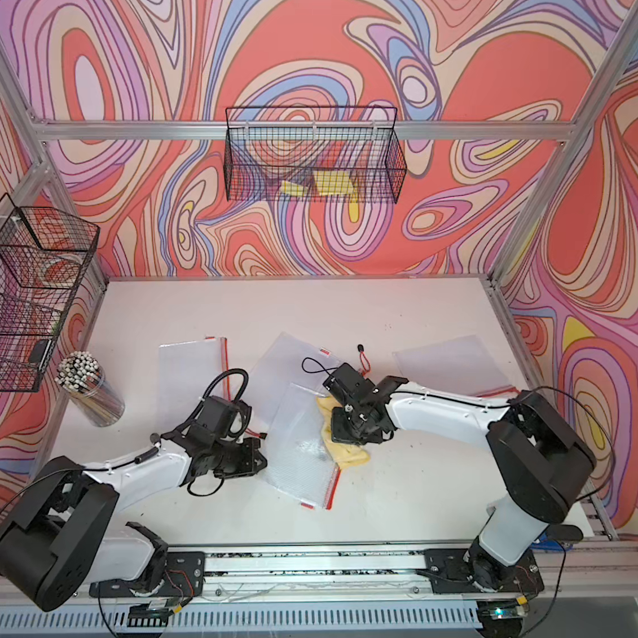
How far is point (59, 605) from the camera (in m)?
0.430
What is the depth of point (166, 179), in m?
1.029
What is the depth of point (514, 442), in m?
0.471
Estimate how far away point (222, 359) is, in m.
1.047
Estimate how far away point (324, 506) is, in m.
0.823
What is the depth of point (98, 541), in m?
0.452
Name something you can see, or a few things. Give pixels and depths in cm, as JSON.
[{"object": "small yellow sticky note", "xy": [295, 188], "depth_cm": 83.9}, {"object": "yellow sticky note pad", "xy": [329, 181], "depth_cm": 91.5}]
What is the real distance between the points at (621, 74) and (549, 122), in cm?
13.4
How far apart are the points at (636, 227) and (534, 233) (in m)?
0.328
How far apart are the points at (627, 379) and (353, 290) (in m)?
0.671
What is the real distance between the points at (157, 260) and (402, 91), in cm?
77.6
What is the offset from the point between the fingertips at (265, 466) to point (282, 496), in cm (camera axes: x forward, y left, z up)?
-2.9, -3.4, -5.1
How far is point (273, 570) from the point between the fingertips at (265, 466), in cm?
18.7
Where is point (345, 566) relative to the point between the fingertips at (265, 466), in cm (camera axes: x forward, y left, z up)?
-9.9, -15.1, -15.1
